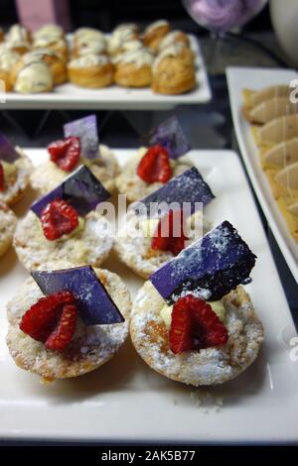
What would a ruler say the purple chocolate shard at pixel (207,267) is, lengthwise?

I'd put the purple chocolate shard at pixel (207,267) at 44 mm.

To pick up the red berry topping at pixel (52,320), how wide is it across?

About 22 mm.

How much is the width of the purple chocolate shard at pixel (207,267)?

About 27 mm, judging by the image.

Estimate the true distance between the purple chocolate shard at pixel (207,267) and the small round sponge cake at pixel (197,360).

Roughly 41 mm in a straight line.

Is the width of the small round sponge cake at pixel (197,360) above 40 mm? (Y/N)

Y

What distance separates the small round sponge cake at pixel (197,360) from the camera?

Around 319 mm.

